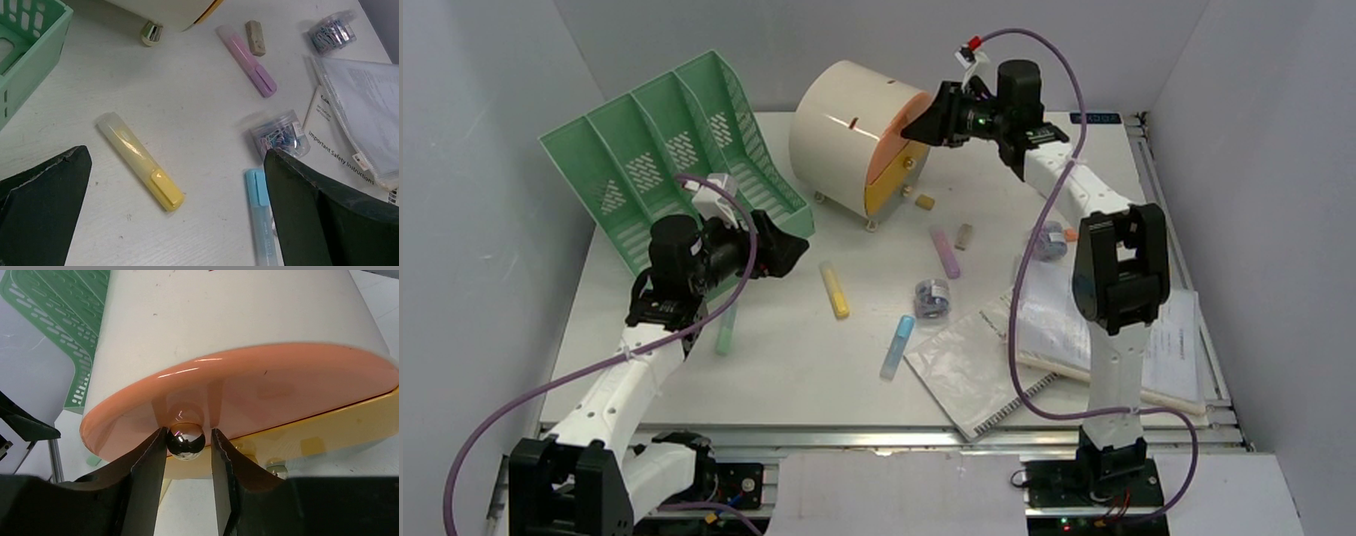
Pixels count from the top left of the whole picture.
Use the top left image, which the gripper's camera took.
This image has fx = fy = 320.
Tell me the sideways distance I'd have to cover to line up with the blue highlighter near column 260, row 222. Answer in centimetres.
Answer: 8.9 centimetres to the right to line up with the blue highlighter near column 260, row 222.
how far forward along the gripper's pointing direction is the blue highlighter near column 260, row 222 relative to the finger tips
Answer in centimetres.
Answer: 6.0 centimetres or so.
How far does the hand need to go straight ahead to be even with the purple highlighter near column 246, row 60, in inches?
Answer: Close to 10.3 inches.
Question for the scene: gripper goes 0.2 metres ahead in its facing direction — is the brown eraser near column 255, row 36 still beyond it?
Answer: yep
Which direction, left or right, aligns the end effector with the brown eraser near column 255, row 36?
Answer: Right for the brown eraser near column 255, row 36.
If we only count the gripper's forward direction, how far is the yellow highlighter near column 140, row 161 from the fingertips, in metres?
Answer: 0.088 metres from the fingertips.
